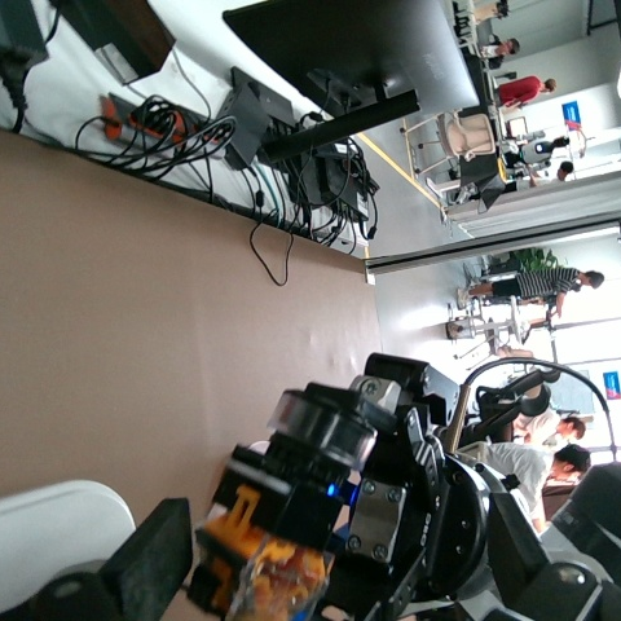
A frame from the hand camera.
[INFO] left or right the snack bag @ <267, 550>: Left.
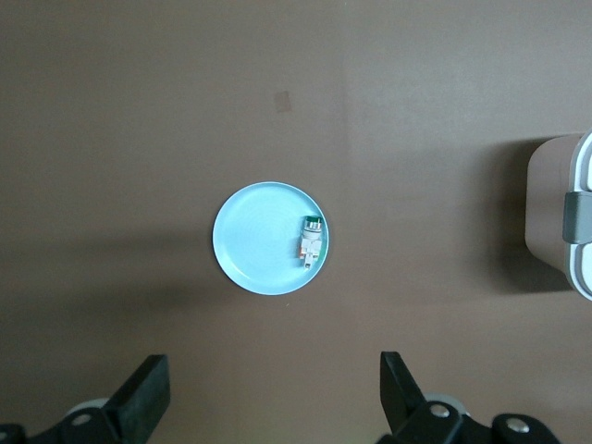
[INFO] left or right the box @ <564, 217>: Right.
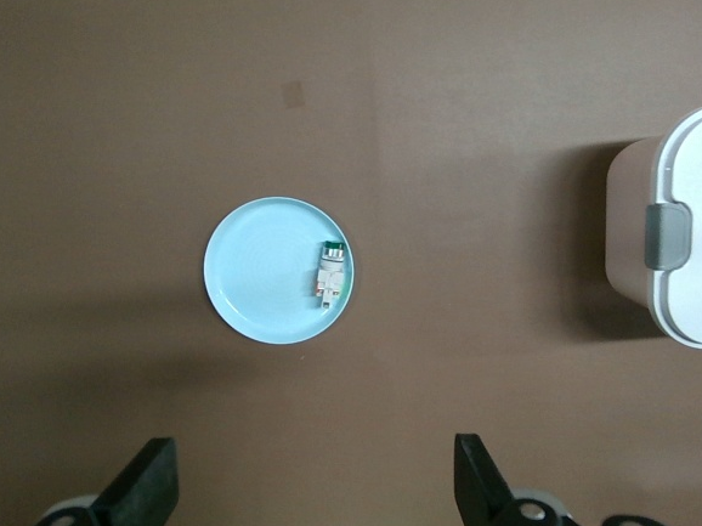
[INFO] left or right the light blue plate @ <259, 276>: Left.
